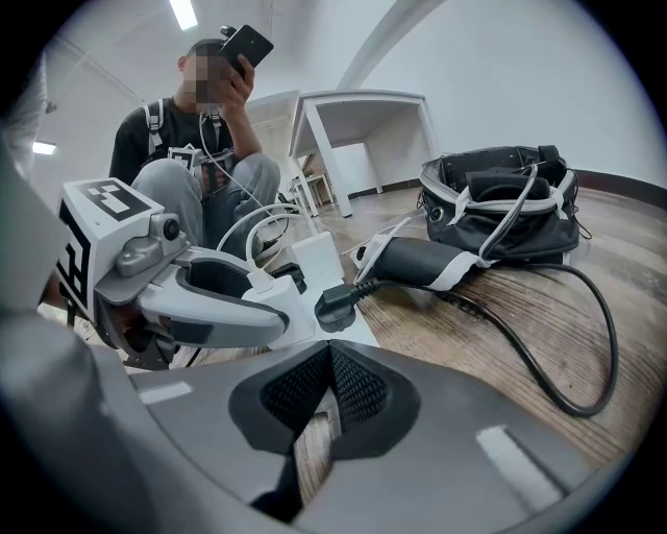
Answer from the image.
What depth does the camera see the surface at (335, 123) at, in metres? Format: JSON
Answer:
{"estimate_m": 1.004}
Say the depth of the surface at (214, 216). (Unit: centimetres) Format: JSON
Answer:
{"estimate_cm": 40.7}
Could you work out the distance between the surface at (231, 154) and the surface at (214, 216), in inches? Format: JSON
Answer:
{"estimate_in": 7.8}
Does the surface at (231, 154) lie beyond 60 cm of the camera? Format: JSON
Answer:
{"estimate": false}
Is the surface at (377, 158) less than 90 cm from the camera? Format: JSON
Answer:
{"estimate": false}
